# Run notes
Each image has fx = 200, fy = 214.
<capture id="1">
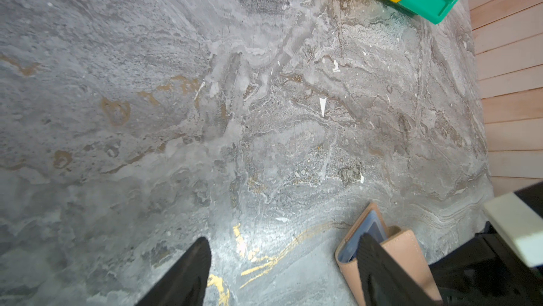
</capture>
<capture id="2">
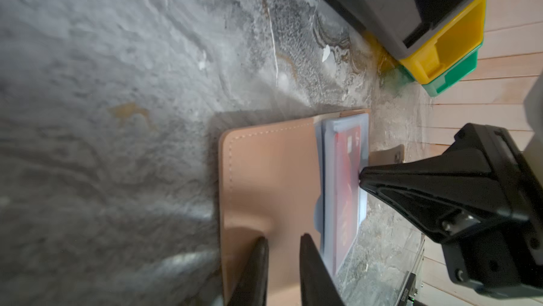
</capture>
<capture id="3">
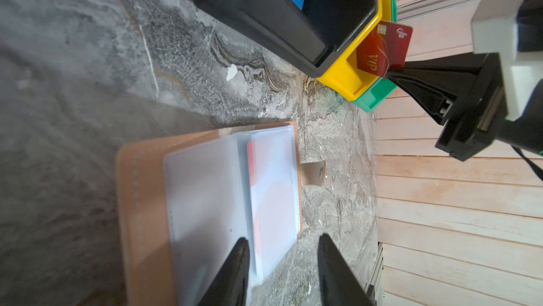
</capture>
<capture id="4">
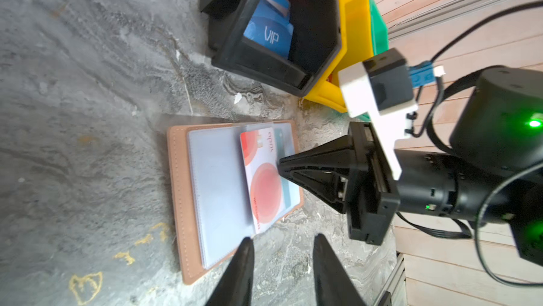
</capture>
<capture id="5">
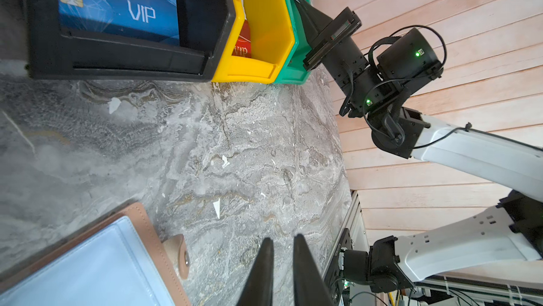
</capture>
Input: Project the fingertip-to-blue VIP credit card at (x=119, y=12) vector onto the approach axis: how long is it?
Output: Something like 11.6 cm.
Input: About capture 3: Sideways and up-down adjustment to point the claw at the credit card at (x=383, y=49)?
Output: That's 10.9 cm right and 6.4 cm up.
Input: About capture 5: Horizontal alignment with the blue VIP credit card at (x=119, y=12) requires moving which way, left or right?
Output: Left, no doubt.
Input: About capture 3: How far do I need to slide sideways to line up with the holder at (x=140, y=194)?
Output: For the holder at (x=140, y=194): 5.7 cm left.
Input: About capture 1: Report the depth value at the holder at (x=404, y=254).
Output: I'd say 18.3 cm.
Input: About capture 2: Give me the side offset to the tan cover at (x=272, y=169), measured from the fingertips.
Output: Close to 0.4 cm left.
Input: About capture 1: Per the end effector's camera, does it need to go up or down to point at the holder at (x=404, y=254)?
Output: I'd say down.
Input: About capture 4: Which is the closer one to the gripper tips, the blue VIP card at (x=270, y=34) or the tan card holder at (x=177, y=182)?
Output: My pick is the tan card holder.
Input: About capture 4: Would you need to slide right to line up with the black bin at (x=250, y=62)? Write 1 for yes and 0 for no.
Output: 0
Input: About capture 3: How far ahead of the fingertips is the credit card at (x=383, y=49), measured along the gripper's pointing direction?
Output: I'd say 16.3 cm.
